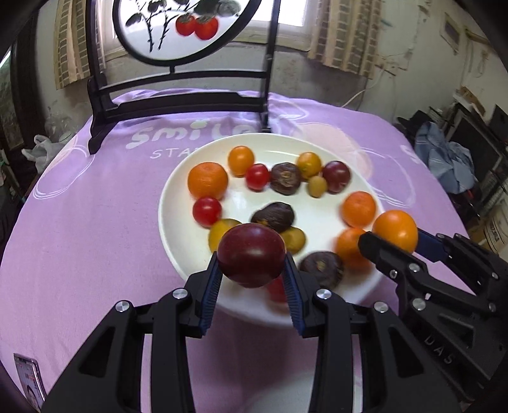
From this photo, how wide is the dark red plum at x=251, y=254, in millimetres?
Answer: Just about 35 mm.
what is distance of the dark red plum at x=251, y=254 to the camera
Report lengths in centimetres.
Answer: The camera is 9.5 cm from the dark red plum at x=251, y=254.
